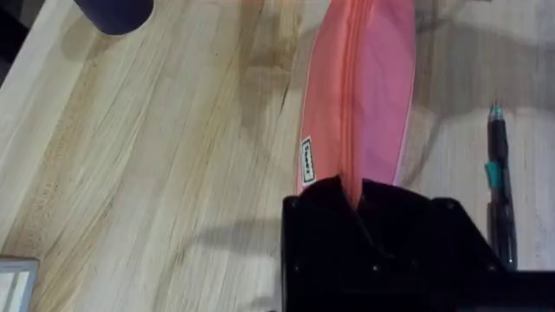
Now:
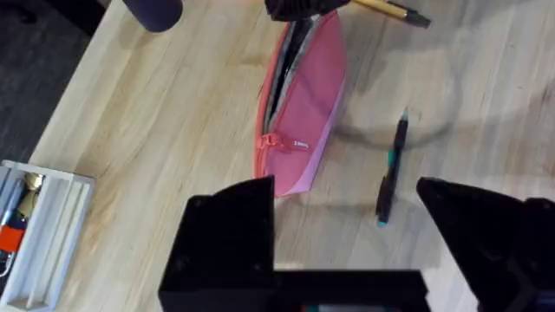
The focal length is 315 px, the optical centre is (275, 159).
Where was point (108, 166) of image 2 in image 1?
[59, 237]
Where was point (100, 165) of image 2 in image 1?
[45, 237]
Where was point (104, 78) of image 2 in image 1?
[43, 103]
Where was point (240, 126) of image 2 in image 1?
[262, 152]
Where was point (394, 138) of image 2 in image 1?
[487, 147]
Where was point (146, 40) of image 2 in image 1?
[104, 46]
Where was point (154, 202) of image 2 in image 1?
[142, 285]
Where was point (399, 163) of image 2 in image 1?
[508, 182]
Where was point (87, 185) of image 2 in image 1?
[24, 274]
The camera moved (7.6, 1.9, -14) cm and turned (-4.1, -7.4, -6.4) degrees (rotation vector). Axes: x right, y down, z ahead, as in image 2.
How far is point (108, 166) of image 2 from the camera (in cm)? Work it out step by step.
Match in image 1: (59, 237)
Lens distortion: small
Corrected for the turn = (59, 237) rotated by (4.1, 7.4, 6.4) degrees = (111, 188)
Shift in y = 188 - 166 = 22 px
Pixels from centre = 188 - 159 = 29 px
Depth = (focal length * move down - pixels from centre * move ahead) / shift = (315 * 1.9 - 29 * (-14)) / 22 = (598.5 - (-406)) / 22 = 1004.5 / 22 = 45.7 cm
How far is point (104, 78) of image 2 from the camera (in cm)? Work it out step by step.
Match in image 1: (43, 103)
Lens distortion: small
Corrected for the turn = (43, 103) rotated by (4.1, 7.4, 6.4) degrees = (105, 63)
Shift in y = 63 - 78 = -15 px
Pixels from centre = 63 - 159 = -96 px
Depth = (focal length * move down - pixels from centre * move ahead) / shift = (315 * 1.9 - (-96) * (-14)) / (-15) = (598.5 - 1344) / (-15) = -745.5 / (-15) = 49.7 cm
